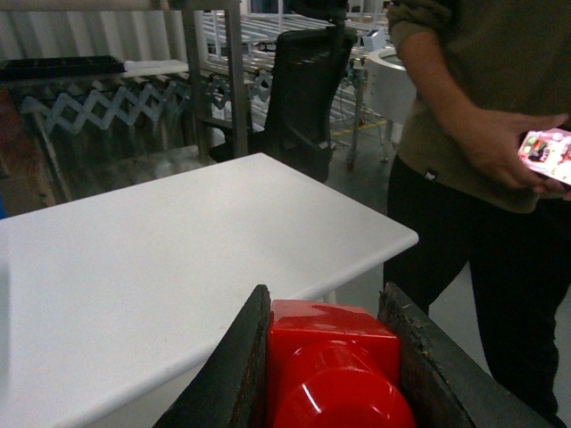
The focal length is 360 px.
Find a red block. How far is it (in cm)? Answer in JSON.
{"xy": [332, 358], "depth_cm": 7.4}
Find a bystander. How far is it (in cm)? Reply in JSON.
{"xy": [464, 117], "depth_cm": 52.3}
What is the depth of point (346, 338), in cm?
8.3
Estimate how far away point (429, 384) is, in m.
0.07
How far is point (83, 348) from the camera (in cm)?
42.6
